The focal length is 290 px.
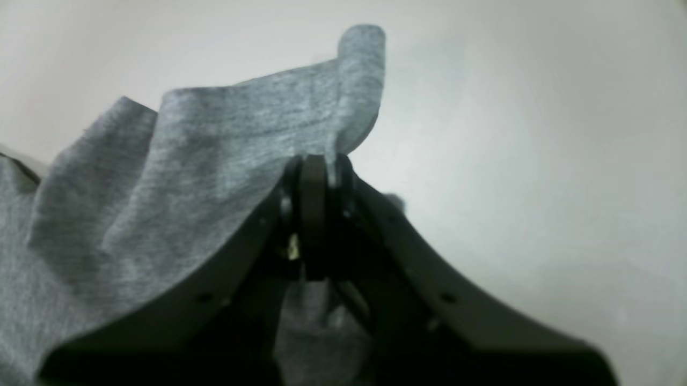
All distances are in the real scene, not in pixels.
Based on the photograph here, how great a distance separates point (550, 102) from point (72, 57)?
0.22 metres

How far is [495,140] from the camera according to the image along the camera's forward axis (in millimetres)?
118

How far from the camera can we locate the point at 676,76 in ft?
0.37

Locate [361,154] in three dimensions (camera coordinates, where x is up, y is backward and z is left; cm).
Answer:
(1.7, -12.4, -0.7)

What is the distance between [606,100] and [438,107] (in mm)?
64

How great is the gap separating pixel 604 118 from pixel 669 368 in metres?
0.10

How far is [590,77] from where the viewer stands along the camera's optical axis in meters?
0.12

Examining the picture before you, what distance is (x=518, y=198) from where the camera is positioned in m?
0.12

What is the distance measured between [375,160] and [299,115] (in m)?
0.04

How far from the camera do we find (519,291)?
0.383 ft

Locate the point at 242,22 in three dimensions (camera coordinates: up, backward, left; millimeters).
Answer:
(80, -137, 48)

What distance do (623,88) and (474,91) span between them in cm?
5.6

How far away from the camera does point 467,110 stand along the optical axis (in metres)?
0.12

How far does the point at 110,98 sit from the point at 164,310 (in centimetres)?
13.9

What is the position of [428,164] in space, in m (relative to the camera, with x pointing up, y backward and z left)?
(0.012, -0.121, -0.035)

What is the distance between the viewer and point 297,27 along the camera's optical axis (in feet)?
0.44

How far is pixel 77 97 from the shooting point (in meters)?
0.14

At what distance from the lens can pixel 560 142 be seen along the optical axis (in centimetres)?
11.5
